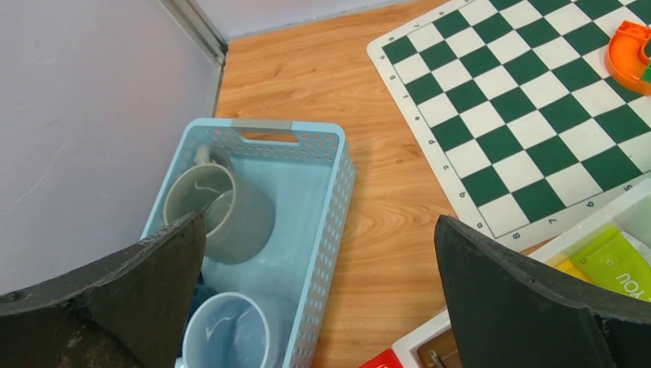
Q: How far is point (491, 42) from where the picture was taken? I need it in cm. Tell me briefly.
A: I'd say 49.1 centimetres.
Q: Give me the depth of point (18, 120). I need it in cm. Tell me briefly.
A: Its depth is about 37.4 centimetres.
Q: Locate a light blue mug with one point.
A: (229, 344)
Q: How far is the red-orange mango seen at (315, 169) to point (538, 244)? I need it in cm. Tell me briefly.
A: I don't see any red-orange mango in this image.
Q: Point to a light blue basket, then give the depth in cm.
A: (331, 200), 39.0 centimetres
